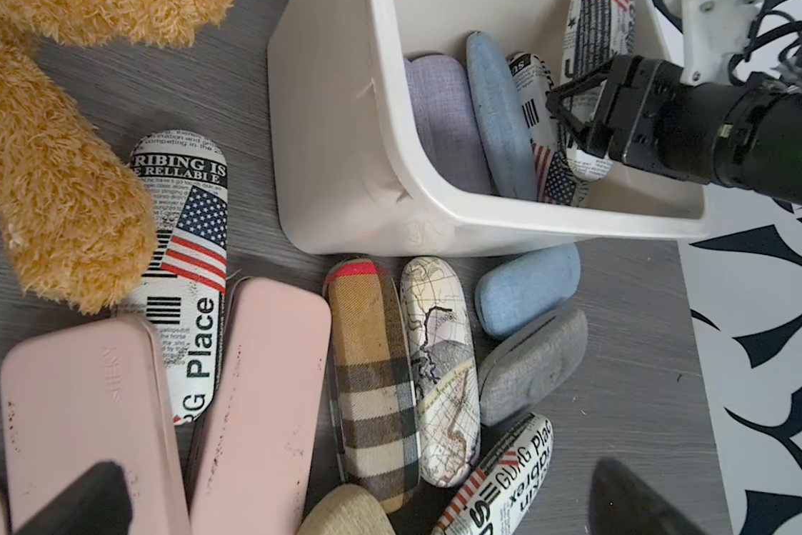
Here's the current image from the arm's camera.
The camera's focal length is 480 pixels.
Question: The flag-print case near [188, 268], left or right of the fingertips, and how much in cm?
Answer: 9.1 to the left

Question: How far must the arm move sideways so the gripper is aligned with the blue-grey case near [498, 120] in cm?
Answer: 12.0 to the right

Question: How far should the end effector advance along its axis to be level with the blue-grey case near [498, 120] in cm? Just the number.
Answer: 30.7

Question: Advance the TCP 8 centimetres along its approach direction: would it remain short of the flag-print case near [188, 268]?
Answer: yep

